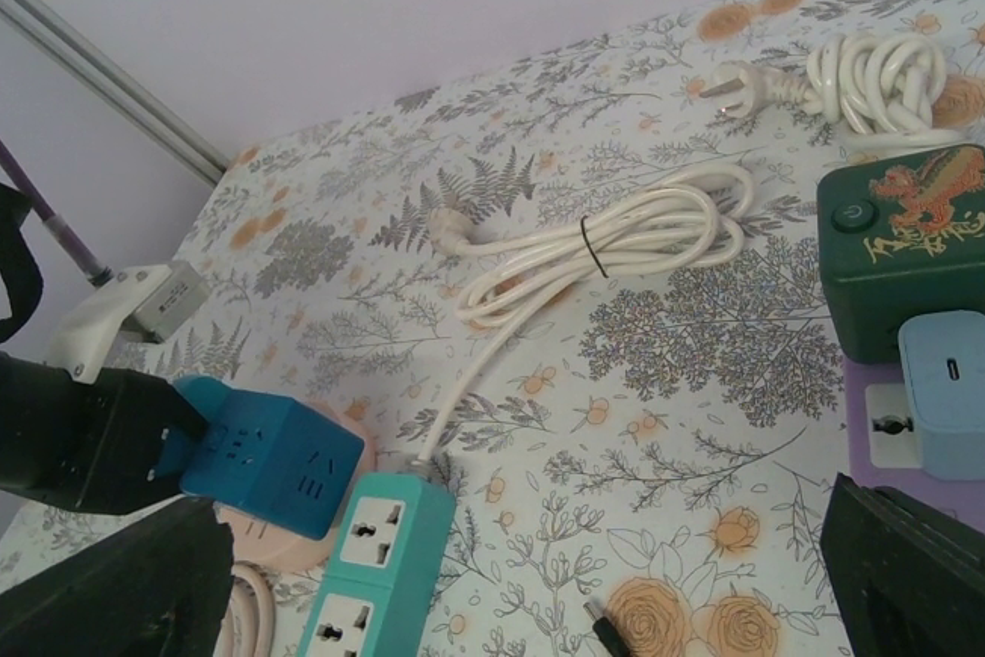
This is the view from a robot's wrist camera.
Q: which way does the green cube near (x=917, y=248) move in the image to get to the blue plastic cube socket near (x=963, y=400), up or down?
A: down
Q: Which horizontal direction in the frame should the gripper slide to get away from the blue plastic cube socket?
A: left
Q: Is the green cube near (x=917, y=248) farther right than the robot hand? True or false?
A: true
